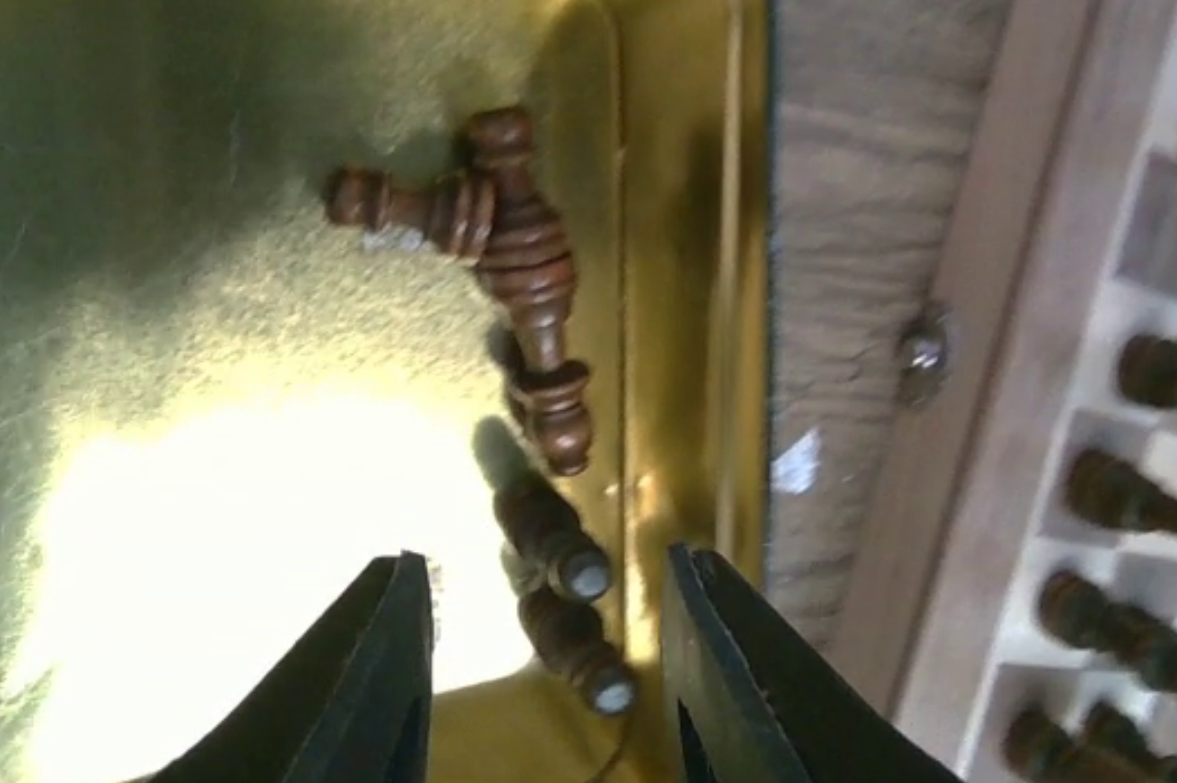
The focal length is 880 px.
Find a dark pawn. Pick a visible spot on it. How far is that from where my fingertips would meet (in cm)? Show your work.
Where the fingertips would meet: pixel (549, 604), depth ≈ 9.5 cm
Dark pawn: pixel (1079, 614), depth ≈ 19.7 cm
Ahead = object depth − fingertip depth = 19.7 − 9.5 = 10.2 cm
Right of the fingertips ≈ 12.1 cm
Down from the fingertips ≈ 4.0 cm
Straight-line distance = √(ahead² + right² + down²) = √(10.2² + 12.1² + 4.0²) = 16.3 cm
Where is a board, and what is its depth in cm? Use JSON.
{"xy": [1088, 238], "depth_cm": 19.3}
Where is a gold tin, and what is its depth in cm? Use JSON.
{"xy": [135, 401], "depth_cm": 14.8}
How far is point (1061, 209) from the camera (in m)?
0.189
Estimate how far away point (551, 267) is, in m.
0.153
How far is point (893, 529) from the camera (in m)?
0.204
